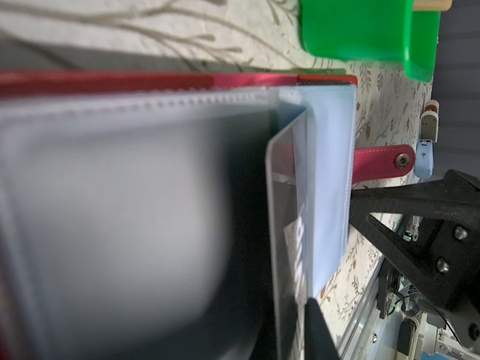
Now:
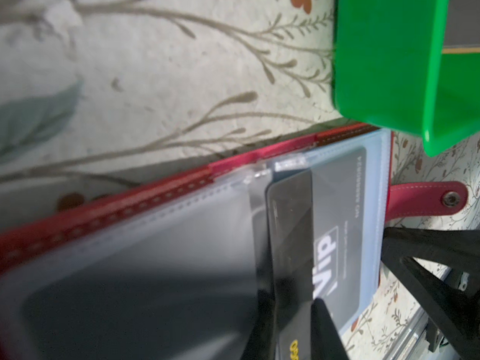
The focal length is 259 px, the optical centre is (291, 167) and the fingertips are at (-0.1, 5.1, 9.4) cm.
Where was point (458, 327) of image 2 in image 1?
[420, 269]
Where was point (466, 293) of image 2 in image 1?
[418, 242]
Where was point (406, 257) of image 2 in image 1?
[370, 215]
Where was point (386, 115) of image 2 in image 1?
[359, 44]
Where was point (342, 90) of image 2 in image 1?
[309, 27]
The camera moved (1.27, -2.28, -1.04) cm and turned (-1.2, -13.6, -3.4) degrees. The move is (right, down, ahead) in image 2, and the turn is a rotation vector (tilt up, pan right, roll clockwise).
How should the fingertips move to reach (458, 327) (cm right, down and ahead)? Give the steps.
Same point in image 1: (420, 269)
Lens distortion: small
Corrected for the turn = (420, 269) rotated by (1.2, 13.6, 3.4) degrees = (499, 290)
Disparity in x = 499 - 458 = 41 px
Pixels from centre = 499 - 291 = 208 px
Depth = (focal length × move right - pixels from centre × move ahead) / disparity = (259 × 1.27 - 208 × (-1.04)) / 41 = (328.93 - (-216.32)) / 41 = 545.25 / 41 = 13.3 cm
Right of the camera ≈ 8.6 cm
Down from the camera ≈ 7.7 cm
From the fingertips = (right, down, depth) - fingertips = (8.6, 7.7, 13.3) - (-0.1, 5.1, 9.4) = (8.7, 2.6, 3.9) cm
Would the fingertips close on that exact spot? no
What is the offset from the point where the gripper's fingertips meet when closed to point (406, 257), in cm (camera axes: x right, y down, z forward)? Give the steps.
Same point in image 1: (370, 215)
Lens distortion: small
Corrected for the turn = (370, 215) rotated by (1.2, 13.6, 3.4) degrees = (440, 221)
Disparity in y = 221 - 257 = -36 px
Pixels from centre = 221 - 167 = 54 px
Depth = (focal length × move down - pixels from centre × move ahead) / disparity = (259 × (-2.28) - 54 × (-1.04)) / (-36) = (-590.52 - (-56.16)) / (-36) = -534.36 / (-36) = 14.8 cm
Right of the camera ≈ 6.6 cm
Down from the camera ≈ 4.9 cm
From the fingertips = (right, down, depth) - fingertips = (6.6, 4.9, 14.8) - (-0.1, 5.1, 9.4) = (6.7, -0.2, 5.4) cm
Would the fingertips close on that exact spot? no
